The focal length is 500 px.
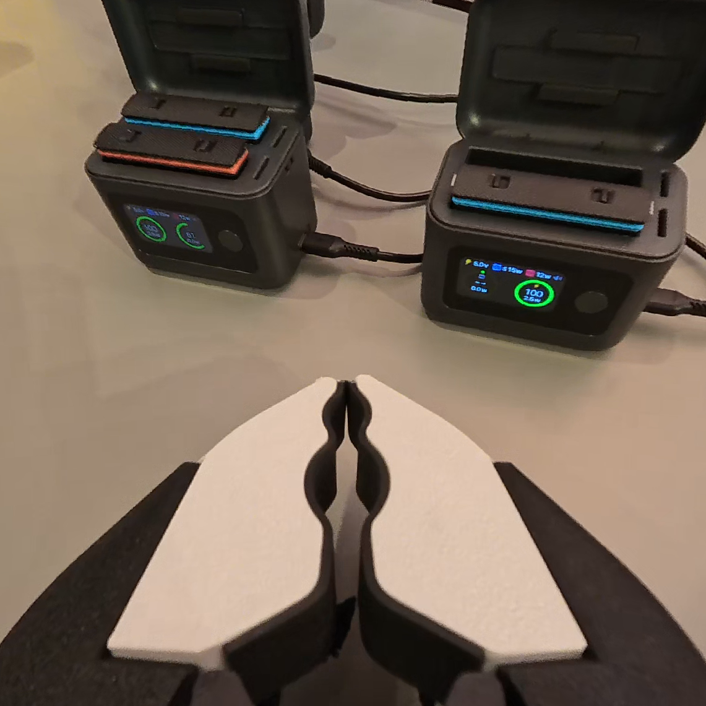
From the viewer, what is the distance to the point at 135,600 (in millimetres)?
65

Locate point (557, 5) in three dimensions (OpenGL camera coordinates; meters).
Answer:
(0.060, 0.099, -0.161)

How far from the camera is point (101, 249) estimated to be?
0.791 feet

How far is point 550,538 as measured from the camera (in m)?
0.08

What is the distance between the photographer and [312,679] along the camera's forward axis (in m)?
0.13

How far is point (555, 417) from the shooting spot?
17.3cm

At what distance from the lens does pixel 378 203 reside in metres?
0.24

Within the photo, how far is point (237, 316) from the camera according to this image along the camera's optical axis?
0.21m

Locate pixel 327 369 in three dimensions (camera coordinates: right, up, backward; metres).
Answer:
(-0.010, -0.009, -0.192)

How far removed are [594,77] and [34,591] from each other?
24.2 centimetres

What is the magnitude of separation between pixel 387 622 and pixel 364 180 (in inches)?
8.79

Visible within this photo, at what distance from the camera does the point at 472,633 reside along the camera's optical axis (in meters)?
0.06

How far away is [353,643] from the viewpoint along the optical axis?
0.14 meters

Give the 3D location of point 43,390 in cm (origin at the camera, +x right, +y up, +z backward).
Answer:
(-12.3, -1.7, -19.6)
